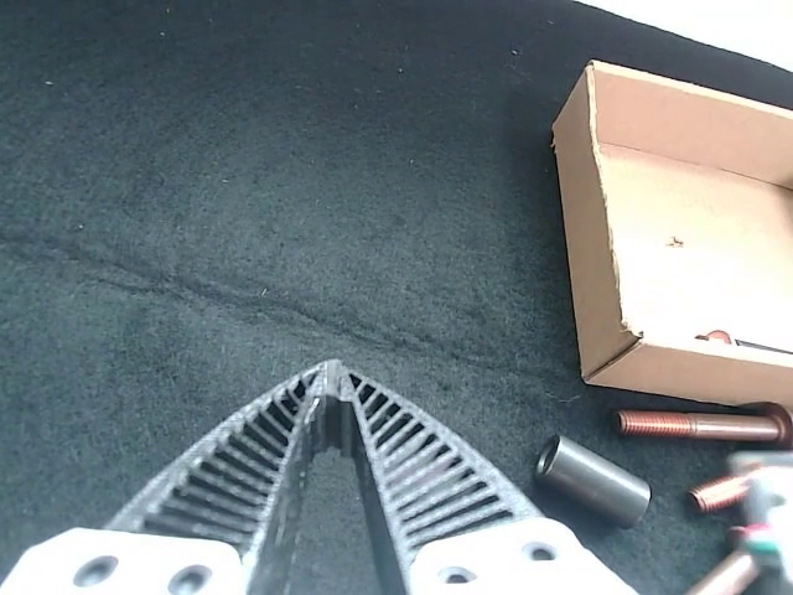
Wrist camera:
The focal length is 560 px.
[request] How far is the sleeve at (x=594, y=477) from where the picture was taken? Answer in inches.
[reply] About 6.5 in
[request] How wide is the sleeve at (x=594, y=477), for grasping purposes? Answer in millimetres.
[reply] About 16 mm
